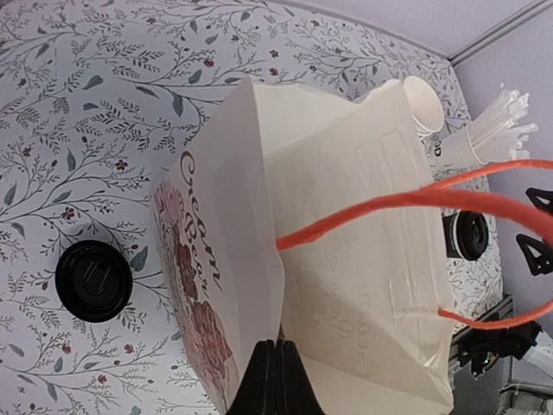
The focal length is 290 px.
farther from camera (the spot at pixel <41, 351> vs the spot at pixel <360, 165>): the spot at pixel <41, 351>
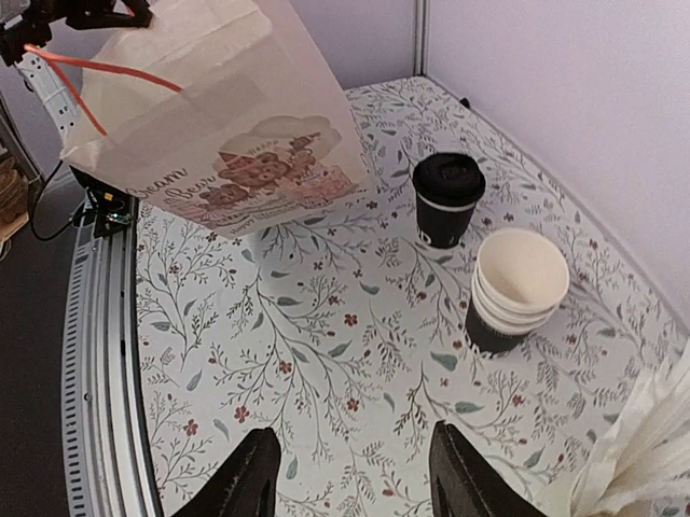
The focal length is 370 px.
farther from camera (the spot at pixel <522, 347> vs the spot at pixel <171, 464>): the spot at pixel <522, 347>
